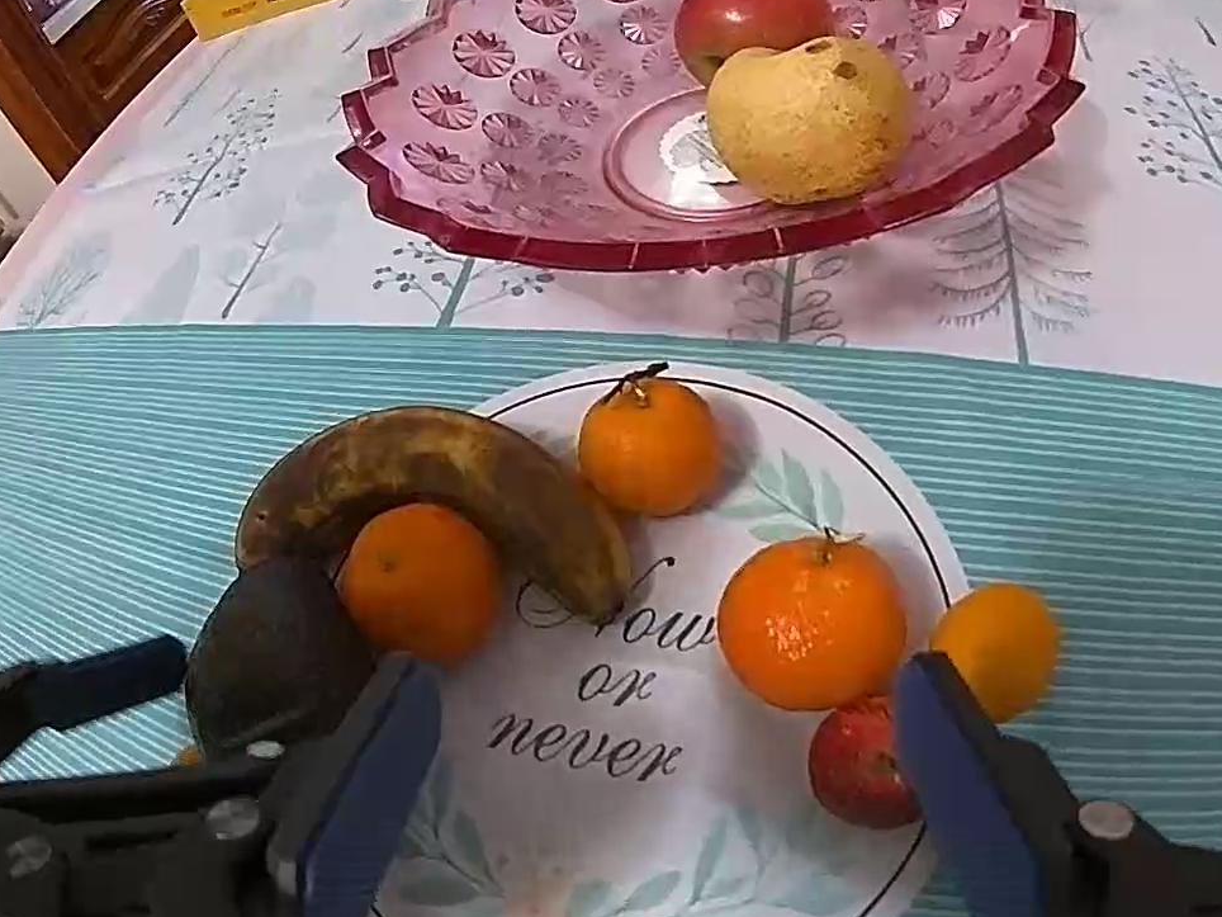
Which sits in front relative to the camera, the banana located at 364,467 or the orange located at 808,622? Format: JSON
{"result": "orange"}

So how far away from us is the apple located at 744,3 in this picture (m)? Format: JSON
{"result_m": 0.269}

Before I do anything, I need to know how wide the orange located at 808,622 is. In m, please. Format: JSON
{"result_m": 0.043}

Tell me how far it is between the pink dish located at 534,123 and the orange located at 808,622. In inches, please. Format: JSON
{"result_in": 9.9}

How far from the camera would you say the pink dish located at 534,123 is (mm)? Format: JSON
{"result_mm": 315}

